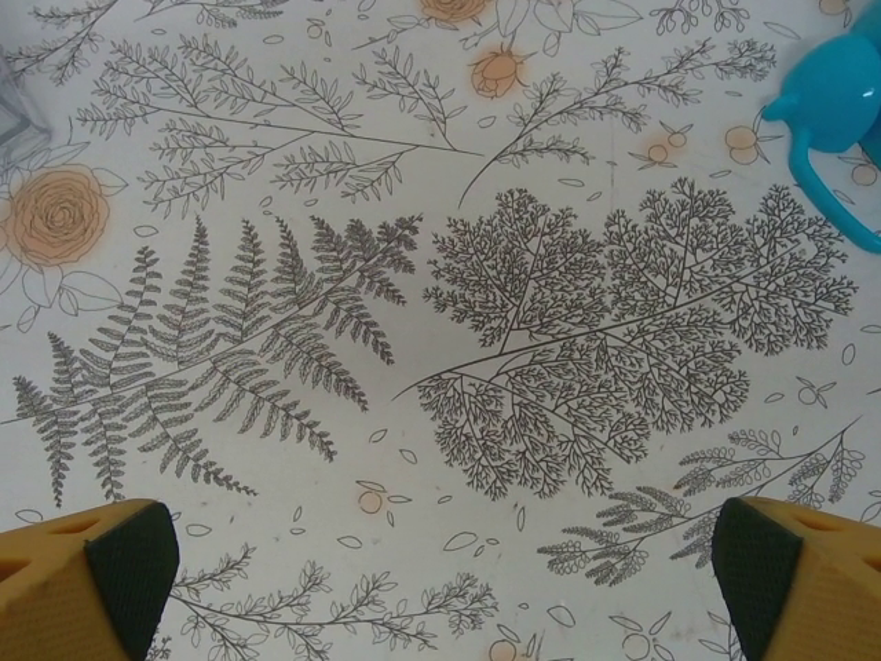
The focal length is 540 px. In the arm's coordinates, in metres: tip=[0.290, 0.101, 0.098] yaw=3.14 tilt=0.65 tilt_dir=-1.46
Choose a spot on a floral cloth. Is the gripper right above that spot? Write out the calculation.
Floral cloth: pixel (276, 207)
Spot straight below the gripper: (467, 482)
Gap right in the picture ~ -0.069 m
Gap up in the picture ~ 0.099 m
Picture right, in the arm's axes = (cos(yaw), sin(yaw)) = (cos(3.14), sin(3.14)) = (-1.000, 0.002)
Picture up, in the arm's axes = (-sin(yaw), cos(yaw)) = (-0.002, -1.000)
Move = gap right * picture right + gap up * picture up = -0.069 * (-1.000, 0.002) + 0.099 * (-0.002, -1.000) = (0.069, -0.099) m
Goal = tip + move = (0.290, 0.101) + (0.069, -0.099) = (0.359, 0.002) m
Length of the move = sqrt(0.069**2 + (-0.099)**2) = 0.121 m
Lined up (within 0.02 m)? 0.121 >= 0.02, so no
